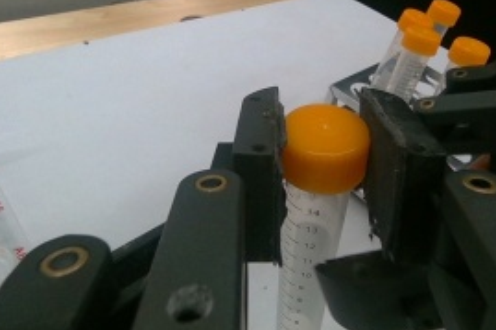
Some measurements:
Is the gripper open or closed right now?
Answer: It is closed around the orange cap of a tube.
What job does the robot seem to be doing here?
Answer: Handling a capped plastic tube
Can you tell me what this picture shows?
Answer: A dark gripper is around an orange-capped, graduated plastic tube over a white surface, with more orange-capped tubes in a rack behind it.
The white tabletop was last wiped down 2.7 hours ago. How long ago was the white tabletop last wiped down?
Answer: 2.7 hours ago
I'm about to grab the orange cap at (327, 146). How wide is it (cm)? Digits only.
Answer: 1.7
